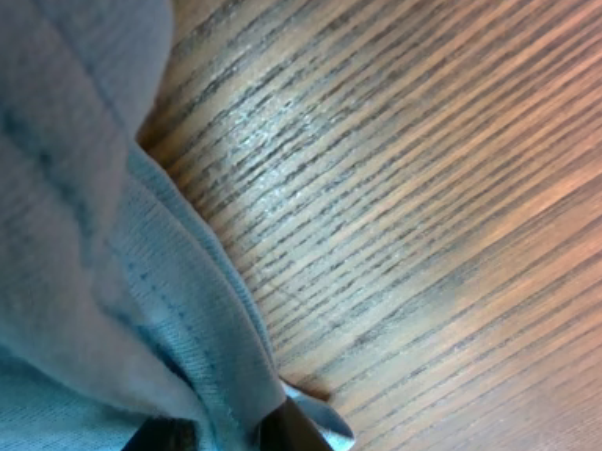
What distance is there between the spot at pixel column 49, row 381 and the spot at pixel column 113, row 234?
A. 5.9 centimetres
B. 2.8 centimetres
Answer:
B
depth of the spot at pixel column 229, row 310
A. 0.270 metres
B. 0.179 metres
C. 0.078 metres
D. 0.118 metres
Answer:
C
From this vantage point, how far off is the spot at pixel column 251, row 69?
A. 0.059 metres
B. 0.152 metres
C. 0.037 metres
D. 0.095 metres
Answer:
A
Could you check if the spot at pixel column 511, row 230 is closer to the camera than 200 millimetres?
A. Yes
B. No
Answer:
A
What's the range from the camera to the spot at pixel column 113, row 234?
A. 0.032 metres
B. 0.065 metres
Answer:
B
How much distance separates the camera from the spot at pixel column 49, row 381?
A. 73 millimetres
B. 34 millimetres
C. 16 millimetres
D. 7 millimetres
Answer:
A
